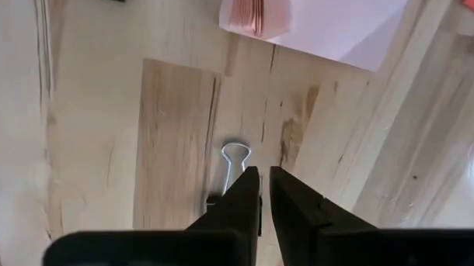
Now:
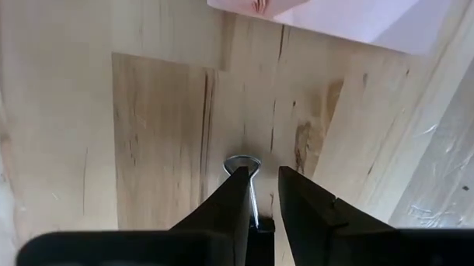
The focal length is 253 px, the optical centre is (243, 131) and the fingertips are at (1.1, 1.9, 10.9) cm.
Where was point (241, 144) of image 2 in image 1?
[238, 134]
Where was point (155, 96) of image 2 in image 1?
[173, 93]
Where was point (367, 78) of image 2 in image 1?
[337, 87]
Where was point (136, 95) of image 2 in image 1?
[159, 92]
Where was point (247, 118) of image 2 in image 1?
[244, 113]
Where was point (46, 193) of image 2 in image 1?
[78, 168]
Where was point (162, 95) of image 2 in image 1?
[179, 92]
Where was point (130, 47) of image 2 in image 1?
[158, 54]
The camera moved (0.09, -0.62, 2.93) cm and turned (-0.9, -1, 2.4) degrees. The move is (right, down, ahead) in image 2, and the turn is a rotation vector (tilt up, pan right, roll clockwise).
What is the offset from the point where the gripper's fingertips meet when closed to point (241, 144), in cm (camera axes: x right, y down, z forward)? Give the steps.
In image 1: (238, 134)
Lens distortion: small
Corrected for the turn = (238, 134) rotated by (0.9, 1, -2.4) degrees = (242, 130)
Parallax in y = 130 - 144 = -14 px
Pixels from centre = 130 - 131 = -1 px
Depth = (focal length * move down - pixels from centre * move ahead) / parallax = (253 * (-0.62) - (-1) * 2.93) / (-14) = (-156.86 - (-2.93)) / (-14) = -153.93 / (-14) = 11.0 cm
Right of the camera = (x - centre x) * depth / focal length = (241 - 243) * 11.0 / 253 = -0.1 cm
Down from the camera = (y - centre y) * depth / focal length = (144 - 131) * 11.0 / 253 = 0.6 cm
From the fingertips = (right, down, depth) - fingertips = (-0.1, 0.6, 11.0) - (1.1, 1.9, 10.9) = (-1.2, -1.3, 0.1) cm
Would the fingertips close on that exact spot? maybe
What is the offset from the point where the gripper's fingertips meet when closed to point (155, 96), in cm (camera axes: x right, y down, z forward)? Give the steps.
In image 1: (173, 93)
Lens distortion: small
Corrected for the turn = (173, 93) rotated by (0.9, 1, -2.4) degrees = (176, 92)
Parallax in x = 176 - 155 = 21 px
Pixels from centre = 176 - 243 = -67 px
Depth = (focal length * move right - pixels from centre * move ahead) / parallax = (253 * 0.09 - (-67) * 2.93) / 21 = (22.77 - (-196.31)) / 21 = 219.08 / 21 = 10.4 cm
Right of the camera = (x - centre x) * depth / focal length = (155 - 243) * 10.4 / 253 = -3.6 cm
Down from the camera = (y - centre y) * depth / focal length = (96 - 131) * 10.4 / 253 = -1.4 cm
From the fingertips = (right, down, depth) - fingertips = (-3.6, -1.4, 10.4) - (1.1, 1.9, 10.9) = (-4.7, -3.3, -0.5) cm
Would the fingertips close on that exact spot? no
